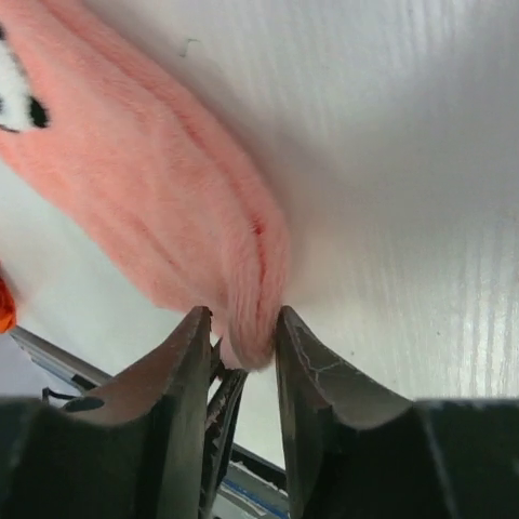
Question: On which side, left or right, of the fingers is the pink towel @ column 30, row 80?
Answer: left

Question: Quick check: fingertips to the pink towel @ column 30, row 80, along the approach axis, how far in cm? A rough figure will do. Number only.
Answer: 9

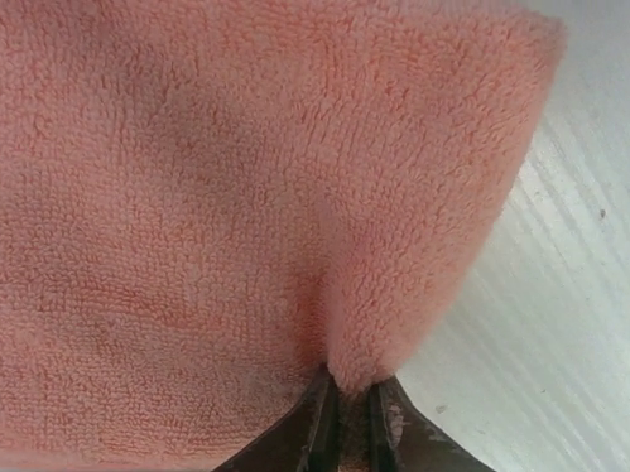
Question: On which side, left or right, of the fingers is the pink towel @ column 160, row 194?
Answer: left

